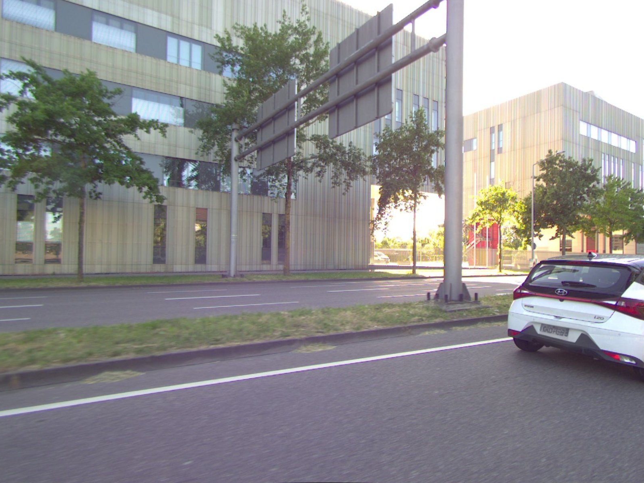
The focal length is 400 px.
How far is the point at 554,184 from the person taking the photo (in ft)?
118

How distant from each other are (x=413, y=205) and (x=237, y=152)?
13.2 meters

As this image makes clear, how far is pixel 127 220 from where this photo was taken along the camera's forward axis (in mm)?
24648

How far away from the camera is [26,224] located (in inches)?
875

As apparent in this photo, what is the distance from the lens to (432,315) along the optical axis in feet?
24.0

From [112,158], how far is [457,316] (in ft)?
53.0

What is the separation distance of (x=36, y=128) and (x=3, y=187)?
7.54 m

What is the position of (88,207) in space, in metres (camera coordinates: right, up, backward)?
(-13.75, 1.90, -23.57)

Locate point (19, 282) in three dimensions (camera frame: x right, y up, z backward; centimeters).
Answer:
(-1162, -153, -1544)

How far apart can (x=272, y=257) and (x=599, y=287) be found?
2643 cm

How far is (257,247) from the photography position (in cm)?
2910

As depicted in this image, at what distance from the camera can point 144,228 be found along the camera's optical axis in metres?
25.2

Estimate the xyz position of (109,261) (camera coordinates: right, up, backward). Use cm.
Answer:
(-1281, -115, -2411)

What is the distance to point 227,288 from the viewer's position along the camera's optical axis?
15024 millimetres

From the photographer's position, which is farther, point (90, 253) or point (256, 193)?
point (256, 193)

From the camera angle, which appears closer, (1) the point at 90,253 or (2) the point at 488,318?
(2) the point at 488,318

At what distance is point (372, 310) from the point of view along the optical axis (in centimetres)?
748

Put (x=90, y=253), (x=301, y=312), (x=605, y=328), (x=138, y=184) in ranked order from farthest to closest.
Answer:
(x=90, y=253) > (x=138, y=184) > (x=301, y=312) > (x=605, y=328)

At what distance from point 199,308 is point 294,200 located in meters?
22.3

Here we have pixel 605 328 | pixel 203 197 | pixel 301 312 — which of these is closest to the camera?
pixel 605 328

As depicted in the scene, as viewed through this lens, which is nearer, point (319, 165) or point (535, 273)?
point (535, 273)

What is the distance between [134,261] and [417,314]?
2222 cm

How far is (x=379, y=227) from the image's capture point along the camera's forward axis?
28270 mm
